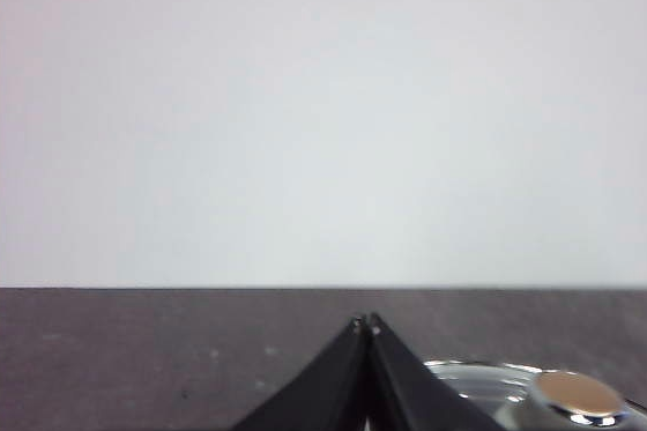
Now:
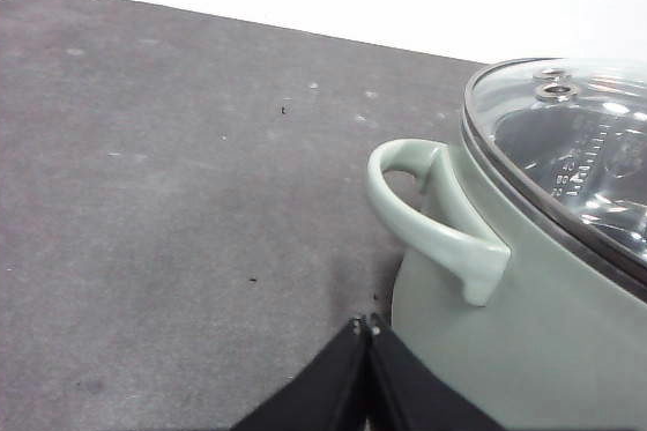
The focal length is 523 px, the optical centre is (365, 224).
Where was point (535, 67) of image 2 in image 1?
hidden
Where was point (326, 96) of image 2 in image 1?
[222, 363]
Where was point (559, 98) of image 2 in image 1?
hidden
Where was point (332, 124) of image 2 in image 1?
[228, 397]
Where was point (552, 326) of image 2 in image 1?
out of view
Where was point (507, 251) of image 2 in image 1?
out of view
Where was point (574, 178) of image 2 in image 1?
out of view
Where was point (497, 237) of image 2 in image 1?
out of view
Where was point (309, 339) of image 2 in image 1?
out of view
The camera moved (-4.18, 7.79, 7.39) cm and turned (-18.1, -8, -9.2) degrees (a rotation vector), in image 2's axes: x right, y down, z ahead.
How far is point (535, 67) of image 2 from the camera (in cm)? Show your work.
Same point in image 1: hidden, so can't triangulate
Depth by eye ≈ 26.8 cm
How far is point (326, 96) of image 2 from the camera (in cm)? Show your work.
Same point in image 1: (222, 363)
Lens distortion: small
Corrected for the turn = (222, 363) rotated by (18.1, 8, 9.2) degrees = (295, 176)
Disparity in y = 176 - 96 = 80 px
Pixels from centre = 176 - 224 = -48 px
Depth = (focal length * move down - pixels from centre * move ahead) / disparity = (523 * 7.79 - (-48) * 7.39) / 80 = (4074.17 - (-354.72)) / 80 = 4428.89 / 80 = 55.4 cm
